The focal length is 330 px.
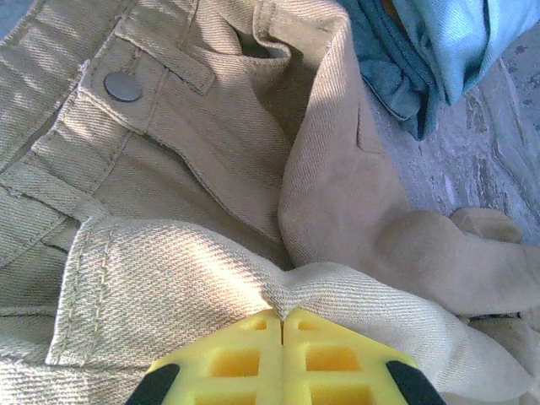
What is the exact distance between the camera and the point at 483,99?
0.418 m

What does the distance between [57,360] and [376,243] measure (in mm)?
202

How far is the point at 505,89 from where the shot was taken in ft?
1.495

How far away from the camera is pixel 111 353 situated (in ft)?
0.289

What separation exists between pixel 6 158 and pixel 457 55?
0.285 metres

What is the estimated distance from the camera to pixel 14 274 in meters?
0.141

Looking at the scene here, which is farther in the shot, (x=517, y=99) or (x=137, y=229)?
(x=517, y=99)

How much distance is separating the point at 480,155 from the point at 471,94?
7.5 cm

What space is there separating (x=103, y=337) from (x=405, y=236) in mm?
210

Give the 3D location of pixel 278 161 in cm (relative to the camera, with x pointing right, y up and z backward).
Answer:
(0.3, 2.7, -21.5)

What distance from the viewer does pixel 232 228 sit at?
0.193 metres

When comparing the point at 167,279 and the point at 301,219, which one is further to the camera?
the point at 301,219

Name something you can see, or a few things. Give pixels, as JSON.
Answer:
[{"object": "metal button", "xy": [123, 86]}]

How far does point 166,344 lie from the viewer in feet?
0.306

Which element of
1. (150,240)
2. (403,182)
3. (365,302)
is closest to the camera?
(150,240)

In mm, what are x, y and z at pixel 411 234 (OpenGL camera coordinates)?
(101, -23, -243)

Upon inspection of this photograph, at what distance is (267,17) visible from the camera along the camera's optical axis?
169 millimetres

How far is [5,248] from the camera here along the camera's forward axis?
0.466ft
